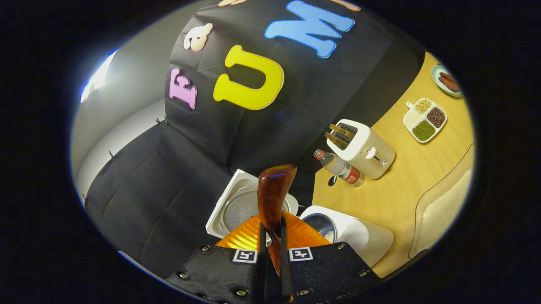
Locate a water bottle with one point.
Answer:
(341, 169)

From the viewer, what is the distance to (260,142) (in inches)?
30.03

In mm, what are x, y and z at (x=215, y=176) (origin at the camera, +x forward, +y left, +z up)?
(913, 408, -186)

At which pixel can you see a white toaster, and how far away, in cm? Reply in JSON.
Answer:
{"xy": [367, 147], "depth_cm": 30.4}

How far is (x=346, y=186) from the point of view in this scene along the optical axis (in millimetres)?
494

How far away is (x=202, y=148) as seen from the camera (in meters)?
0.992

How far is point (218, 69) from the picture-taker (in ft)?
1.763

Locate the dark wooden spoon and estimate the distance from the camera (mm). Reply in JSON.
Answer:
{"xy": [274, 195], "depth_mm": 92}

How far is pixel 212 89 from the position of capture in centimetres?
62.7

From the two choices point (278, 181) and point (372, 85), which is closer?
point (278, 181)

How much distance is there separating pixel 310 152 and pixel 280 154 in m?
0.174

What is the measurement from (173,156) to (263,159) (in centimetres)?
73.6

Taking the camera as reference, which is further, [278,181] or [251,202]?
[251,202]

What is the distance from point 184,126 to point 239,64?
736mm

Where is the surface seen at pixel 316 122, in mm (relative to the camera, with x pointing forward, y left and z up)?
(589, -204, 164)

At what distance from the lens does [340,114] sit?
520 millimetres

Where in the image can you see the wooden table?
(393,190)

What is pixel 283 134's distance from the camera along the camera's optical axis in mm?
686

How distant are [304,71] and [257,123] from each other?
1.247 feet

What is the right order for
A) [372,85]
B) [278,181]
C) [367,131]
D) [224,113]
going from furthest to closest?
[224,113] → [372,85] → [367,131] → [278,181]

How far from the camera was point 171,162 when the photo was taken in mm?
826
